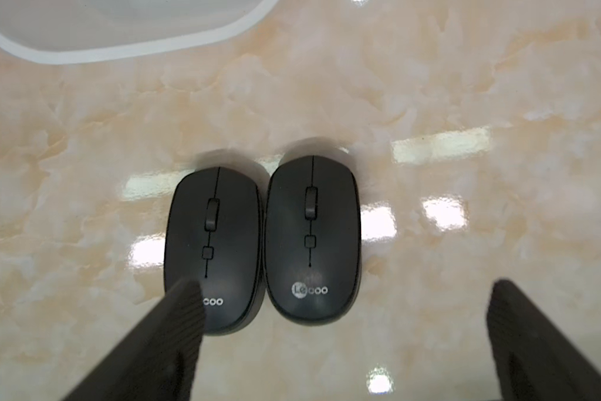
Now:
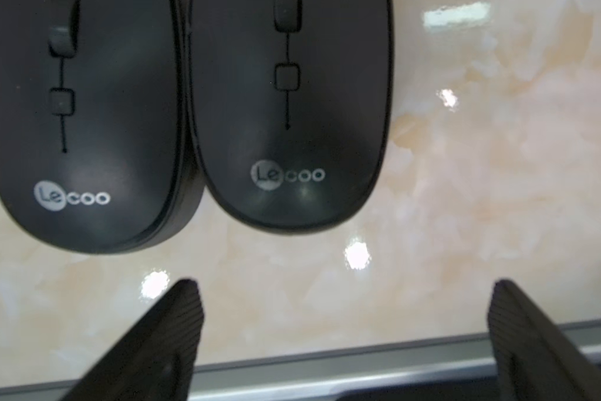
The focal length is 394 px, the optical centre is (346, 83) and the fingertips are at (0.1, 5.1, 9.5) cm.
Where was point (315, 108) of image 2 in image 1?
[323, 256]
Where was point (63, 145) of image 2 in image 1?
[205, 274]
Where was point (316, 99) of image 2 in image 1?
[324, 252]
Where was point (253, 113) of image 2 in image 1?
[293, 258]
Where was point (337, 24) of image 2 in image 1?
[333, 216]
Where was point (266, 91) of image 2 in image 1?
[300, 248]
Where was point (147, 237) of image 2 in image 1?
[235, 325]
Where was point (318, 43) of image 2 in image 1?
[325, 225]
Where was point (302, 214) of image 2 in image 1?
[317, 312]
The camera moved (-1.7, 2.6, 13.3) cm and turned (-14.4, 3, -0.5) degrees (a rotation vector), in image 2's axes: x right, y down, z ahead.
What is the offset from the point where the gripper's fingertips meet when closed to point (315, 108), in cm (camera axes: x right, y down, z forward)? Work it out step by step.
Match in image 1: (323, 256)
Lens distortion: small, but non-square pixels can throw off triangulation
Depth ≈ 10.6 cm
Right of the camera = (x - centre x) × depth / focal length = (315 - 346) × 10.6 / 394 = -0.8 cm
Down from the camera = (y - centre y) × depth / focal length = (108 - 83) × 10.6 / 394 = 0.7 cm
Offset = (right, down, depth) - fingertips = (-0.8, 0.7, 10.6) - (0.1, 5.1, 9.5) = (-0.9, -4.4, 1.1) cm
If I closed now, would that point be between the fingertips? no
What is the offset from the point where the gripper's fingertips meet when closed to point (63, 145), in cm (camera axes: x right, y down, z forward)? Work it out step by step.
Match in image 1: (205, 274)
Lens distortion: small
Without the rotation = (205, 274) rotated by (14.4, -3, 0.5) degrees = (193, 164)
Disparity in x = 193 - 63 = 130 px
Pixels from centre = 193 - 346 = -153 px
Depth = (focal length × move right - pixels from centre × move ahead) / disparity = (394 × (-1.7) - (-153) × 13.3) / 130 = (-669.8 - (-2034.9)) / 130 = 1365.1 / 130 = 10.5 cm
Right of the camera ≈ -7.5 cm
Down from the camera ≈ 1.5 cm
Offset = (right, down, depth) - fingertips = (-7.5, 1.5, 10.5) - (0.1, 5.1, 9.5) = (-7.6, -3.6, 1.0) cm
If I closed now, would that point be between the fingertips? no
